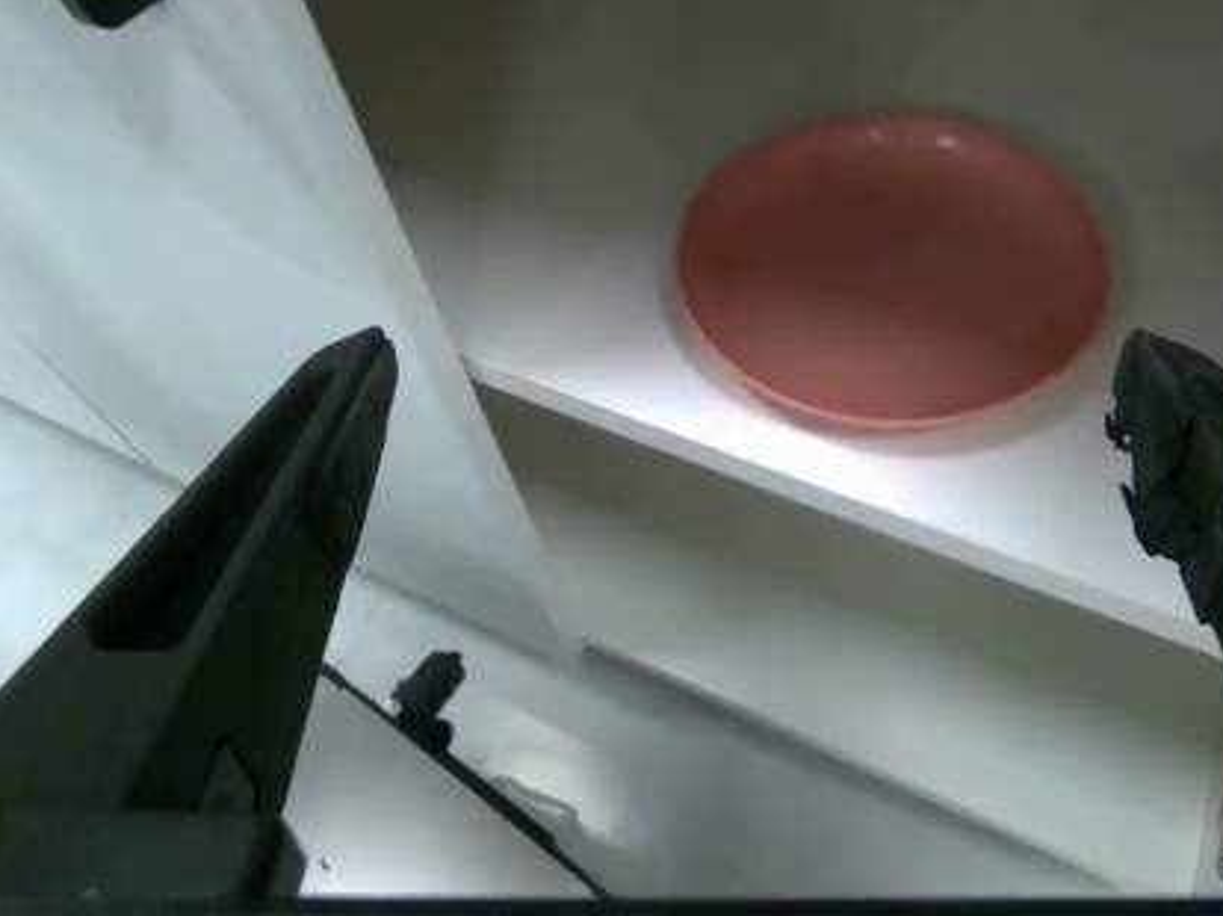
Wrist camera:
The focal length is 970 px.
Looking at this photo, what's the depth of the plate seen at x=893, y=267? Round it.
38 cm
